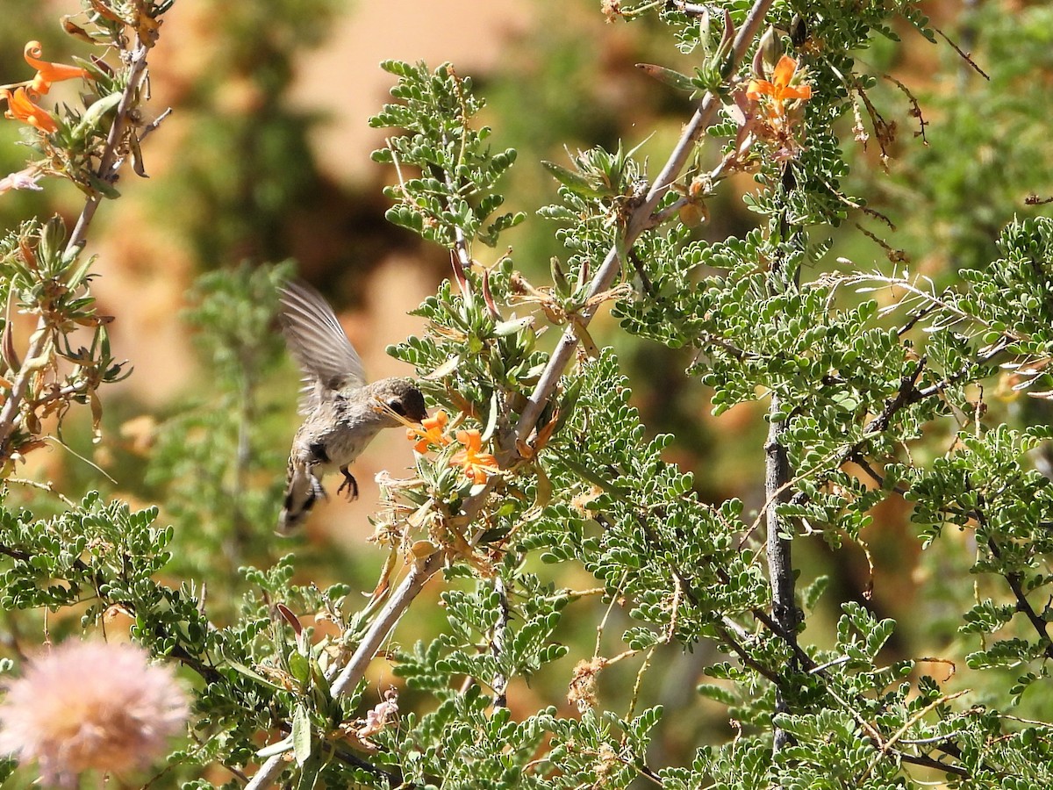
Let me know the length of the orange flower cluster at (459, 458). Report lengths in m.
=> It comes to about 0.033 meters.
How far does the orange flower cluster at (459, 458) lie from the point of view of this shot? Report lengths in m.
=> It's roughly 0.566 meters from the lens.
I want to know how far the orange tubular flower at (48, 68) is from the orange flower cluster at (459, 458). Report lengths in m.
=> That's roughly 0.199 meters.
